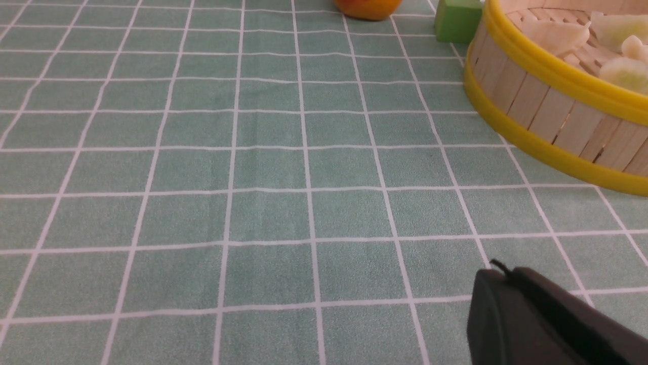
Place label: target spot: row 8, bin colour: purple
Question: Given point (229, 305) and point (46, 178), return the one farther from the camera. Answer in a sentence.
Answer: Checking point (229, 305) against point (46, 178), the farther from the camera turns out to be point (46, 178).

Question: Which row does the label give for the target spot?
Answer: The label gives row 8 for the target spot.

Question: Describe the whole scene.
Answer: A grey-green surface with a white grid pattern fills most of the view. A round slatted basket with a yellow rim, holding pale dumpling-like items, sits at the upper right, with a green block and part of a shiny orange object near the top edge. A dark gripper part shows at the lower right.

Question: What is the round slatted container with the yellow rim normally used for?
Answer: Steaming food

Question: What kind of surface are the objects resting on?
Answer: They are resting on a grey-green, cloth-like surface with a white grid pattern.

